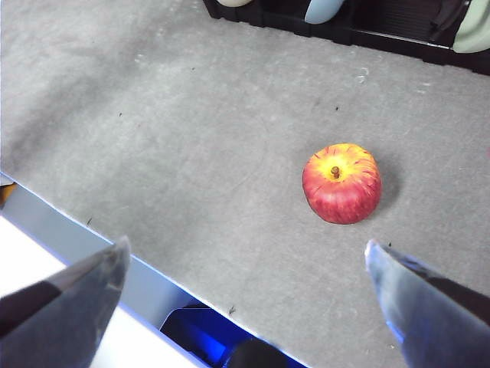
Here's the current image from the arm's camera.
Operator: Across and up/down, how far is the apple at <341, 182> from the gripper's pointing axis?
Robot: right 3.1in, down 1.4in
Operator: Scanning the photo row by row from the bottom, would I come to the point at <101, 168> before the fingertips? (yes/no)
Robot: no
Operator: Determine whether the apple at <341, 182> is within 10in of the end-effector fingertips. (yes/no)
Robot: yes
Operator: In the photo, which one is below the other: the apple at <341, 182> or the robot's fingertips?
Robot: the robot's fingertips
